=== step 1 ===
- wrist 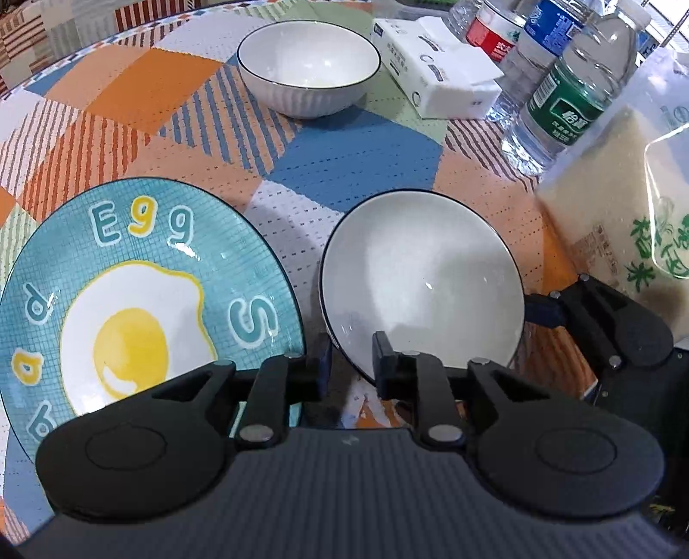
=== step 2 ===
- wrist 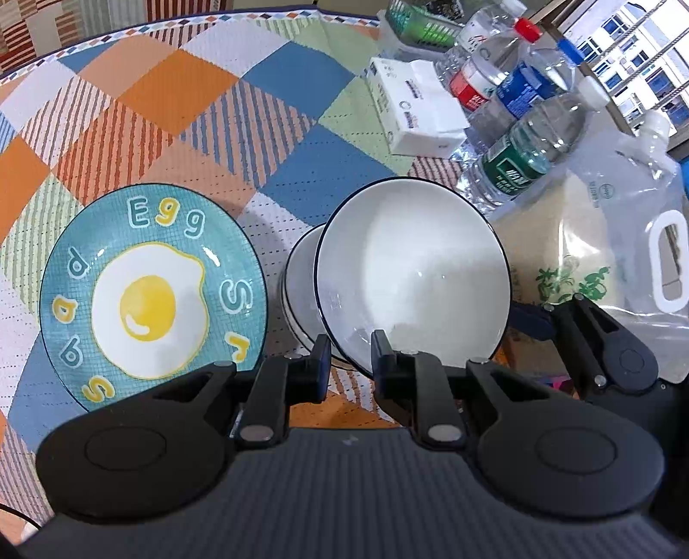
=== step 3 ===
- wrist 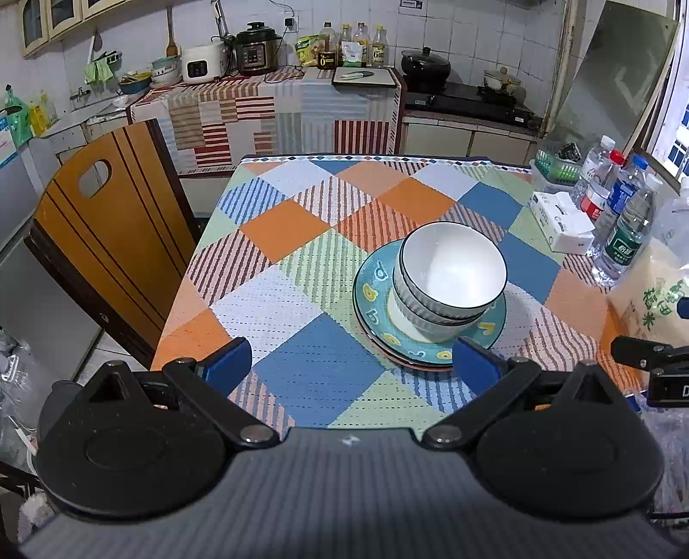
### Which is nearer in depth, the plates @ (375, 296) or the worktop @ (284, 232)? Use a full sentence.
In this photo, of the plates @ (375, 296) and the worktop @ (284, 232), the one closer to the camera is the plates.

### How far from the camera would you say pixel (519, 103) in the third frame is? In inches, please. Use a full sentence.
The estimated depth of pixel (519, 103) in the third frame from the camera is 56.2in.

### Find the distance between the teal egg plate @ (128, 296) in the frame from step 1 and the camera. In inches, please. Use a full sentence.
The camera is separated from the teal egg plate @ (128, 296) in the frame from step 1 by 6.1in.

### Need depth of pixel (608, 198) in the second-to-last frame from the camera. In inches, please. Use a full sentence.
Relative to the camera, pixel (608, 198) in the second-to-last frame sits at a depth of 8.3in.

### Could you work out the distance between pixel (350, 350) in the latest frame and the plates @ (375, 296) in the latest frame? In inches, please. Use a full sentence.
The Euclidean distance from pixel (350, 350) in the latest frame to the plates @ (375, 296) in the latest frame measures 3.0in.

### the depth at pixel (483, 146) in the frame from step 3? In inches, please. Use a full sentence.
Measured from the camera, pixel (483, 146) in the frame from step 3 is 55.5in away.

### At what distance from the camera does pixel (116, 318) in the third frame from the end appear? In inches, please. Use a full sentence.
Pixel (116, 318) in the third frame from the end has a depth from the camera of 5.9in.

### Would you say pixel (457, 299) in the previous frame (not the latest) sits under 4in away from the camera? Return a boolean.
false

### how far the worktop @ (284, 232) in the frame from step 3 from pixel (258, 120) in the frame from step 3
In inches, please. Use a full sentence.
As the crow flies, the worktop @ (284, 232) in the frame from step 3 to pixel (258, 120) in the frame from step 3 is 40.8in.

